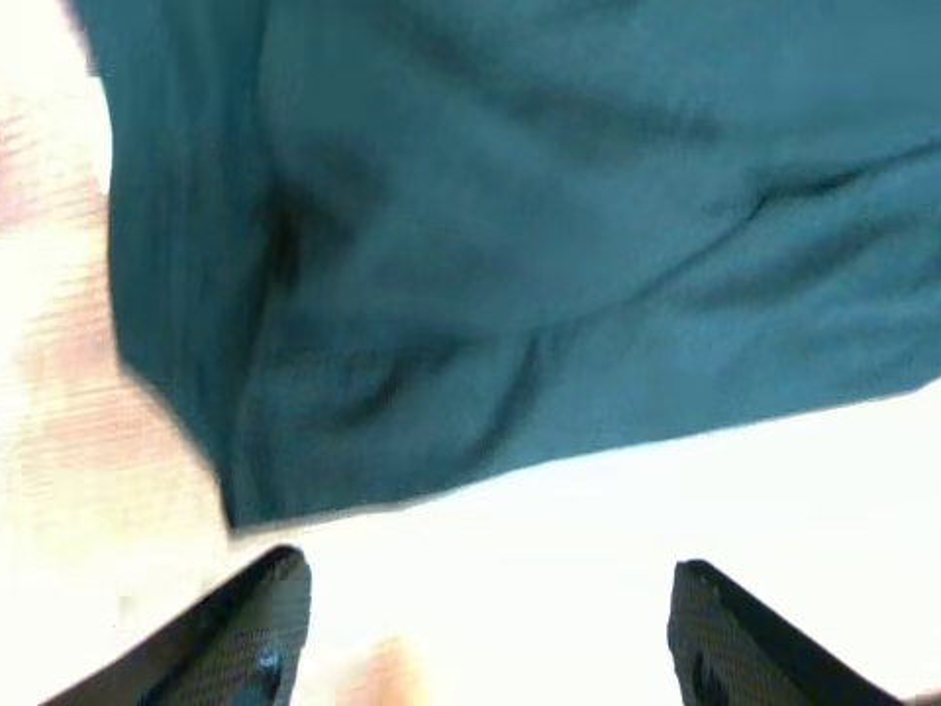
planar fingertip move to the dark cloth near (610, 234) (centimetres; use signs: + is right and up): 4.3, 0.8
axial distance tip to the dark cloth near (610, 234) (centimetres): 16.1
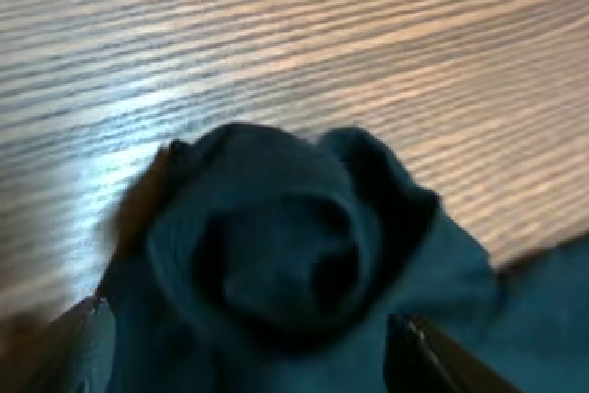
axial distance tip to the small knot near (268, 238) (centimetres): 5.0
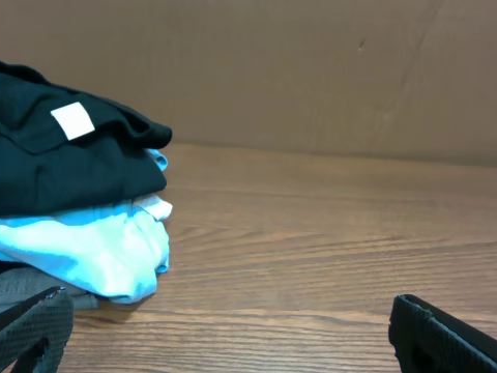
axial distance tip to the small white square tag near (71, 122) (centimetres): 22.6
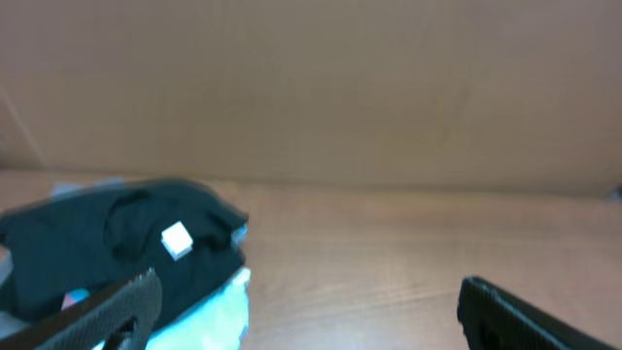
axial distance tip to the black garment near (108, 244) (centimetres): 21.1
